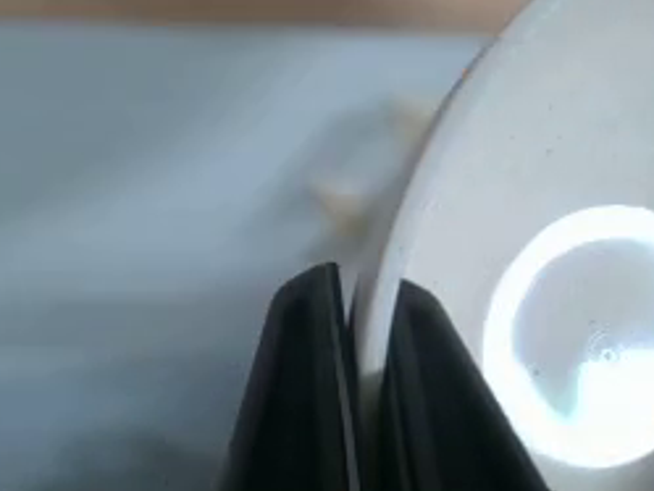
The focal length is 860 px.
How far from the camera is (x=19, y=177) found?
0.333 meters

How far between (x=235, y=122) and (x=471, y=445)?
243mm

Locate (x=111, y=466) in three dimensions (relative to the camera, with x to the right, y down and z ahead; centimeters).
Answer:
(-23.4, 23.7, 89.0)

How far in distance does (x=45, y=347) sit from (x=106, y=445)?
23.8cm

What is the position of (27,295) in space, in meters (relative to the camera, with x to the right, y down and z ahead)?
(-0.184, 0.030, 0.513)

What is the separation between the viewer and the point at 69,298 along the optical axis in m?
0.538

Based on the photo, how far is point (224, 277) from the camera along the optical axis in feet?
1.809

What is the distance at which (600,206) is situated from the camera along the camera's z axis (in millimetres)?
165

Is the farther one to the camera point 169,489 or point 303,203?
point 169,489

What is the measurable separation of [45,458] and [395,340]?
85.0 cm

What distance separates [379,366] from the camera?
101mm

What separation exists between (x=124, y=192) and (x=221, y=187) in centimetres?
4.4

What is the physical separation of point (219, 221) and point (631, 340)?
290 mm

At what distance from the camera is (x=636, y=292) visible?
17.0cm

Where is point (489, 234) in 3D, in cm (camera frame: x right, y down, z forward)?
(2.9, -0.2, 15.4)

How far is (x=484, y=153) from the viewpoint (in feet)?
0.465

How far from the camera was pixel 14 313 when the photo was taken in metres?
0.554

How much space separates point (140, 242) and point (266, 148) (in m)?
0.130

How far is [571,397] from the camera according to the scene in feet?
0.554
